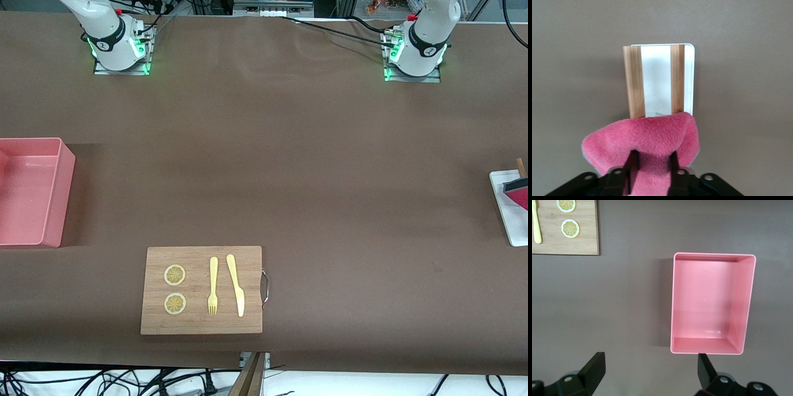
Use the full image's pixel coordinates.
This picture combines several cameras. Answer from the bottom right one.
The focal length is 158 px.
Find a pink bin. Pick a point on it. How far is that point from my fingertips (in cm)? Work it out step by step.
Where the fingertips would meet: pixel (653, 356), depth ≈ 16.4 cm
Pink bin: pixel (711, 302), depth ≈ 58.5 cm
Ahead = object depth − fingertip depth = 58.5 − 16.4 = 42.1 cm
Right of the fingertips ≈ 18.9 cm
Down from the fingertips ≈ -4.5 cm
Distance = √(ahead² + right² + down²) = √(42.1² + 18.9² + (-4.5)²) = 46.4 cm
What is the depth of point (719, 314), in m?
0.594
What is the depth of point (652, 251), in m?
0.550
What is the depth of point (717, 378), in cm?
10.6
